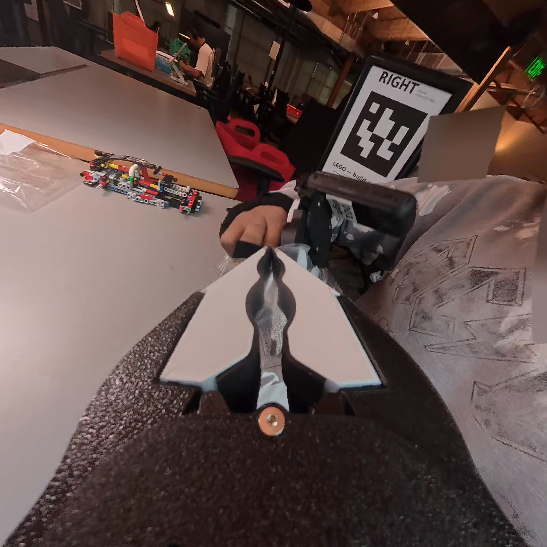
point (383, 202) range from camera (cm): 20
point (53, 364) z distance from camera (cm): 23
point (312, 3) to point (10, 278) straight line (cm): 760
measured depth of point (404, 355) (cm): 7
point (10, 278) distance from lens (cm): 28
depth gap point (312, 3) vs point (167, 481) (cm): 493
